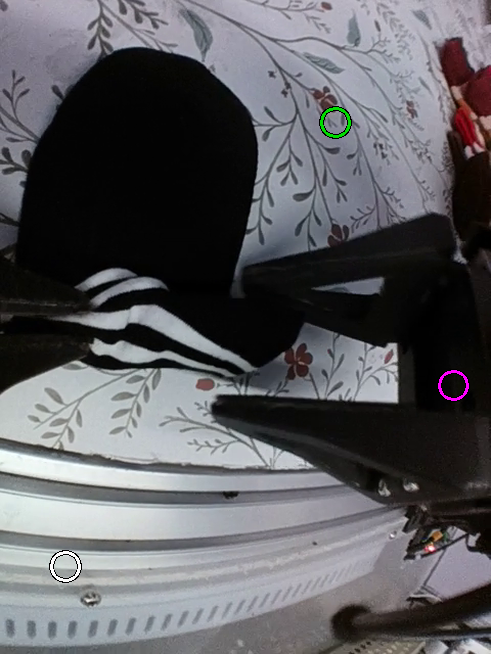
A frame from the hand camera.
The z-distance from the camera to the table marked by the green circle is 0.152 m.
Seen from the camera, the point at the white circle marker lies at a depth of 0.112 m.
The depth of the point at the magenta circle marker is 0.095 m.
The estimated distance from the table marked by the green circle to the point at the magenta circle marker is 0.135 m.
